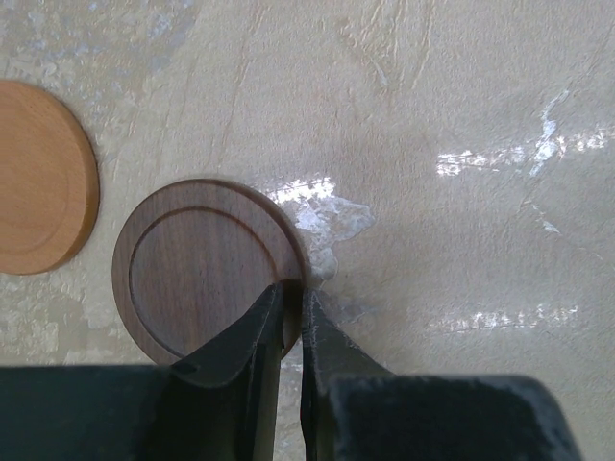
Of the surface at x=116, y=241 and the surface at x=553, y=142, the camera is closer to the surface at x=553, y=142.
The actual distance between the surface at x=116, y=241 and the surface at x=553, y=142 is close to 18.0 centimetres.
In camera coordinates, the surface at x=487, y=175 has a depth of 13.6 centimetres.
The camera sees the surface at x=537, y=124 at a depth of 13.0 centimetres.
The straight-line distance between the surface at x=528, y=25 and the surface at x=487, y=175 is 5.2 centimetres.
